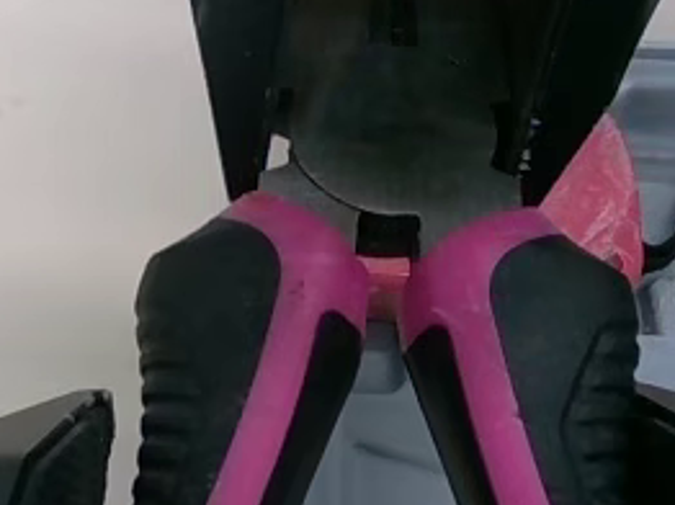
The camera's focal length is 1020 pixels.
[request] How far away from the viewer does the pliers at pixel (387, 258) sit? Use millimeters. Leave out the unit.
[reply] 105
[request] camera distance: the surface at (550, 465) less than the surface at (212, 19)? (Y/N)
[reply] Y
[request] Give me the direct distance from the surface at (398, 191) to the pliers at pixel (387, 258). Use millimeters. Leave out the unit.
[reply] 7
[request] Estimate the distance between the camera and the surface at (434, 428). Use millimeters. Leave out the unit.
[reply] 85
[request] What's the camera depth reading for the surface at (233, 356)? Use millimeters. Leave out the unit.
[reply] 83
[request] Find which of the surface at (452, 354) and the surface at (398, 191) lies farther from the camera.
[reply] surface at (398, 191)
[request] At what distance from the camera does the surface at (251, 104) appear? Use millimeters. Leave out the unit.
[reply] 104
